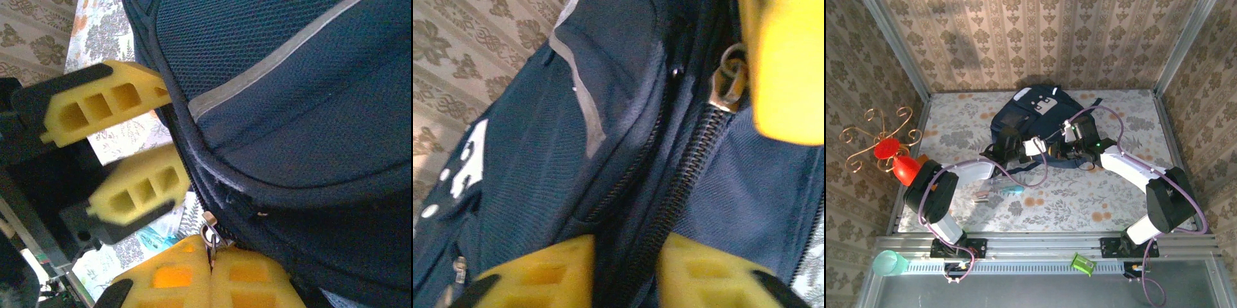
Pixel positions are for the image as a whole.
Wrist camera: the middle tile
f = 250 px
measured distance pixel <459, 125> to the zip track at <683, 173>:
44.9 centimeters
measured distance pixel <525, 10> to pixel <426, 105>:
27.0 centimeters
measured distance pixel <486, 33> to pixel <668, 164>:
49.8 centimeters
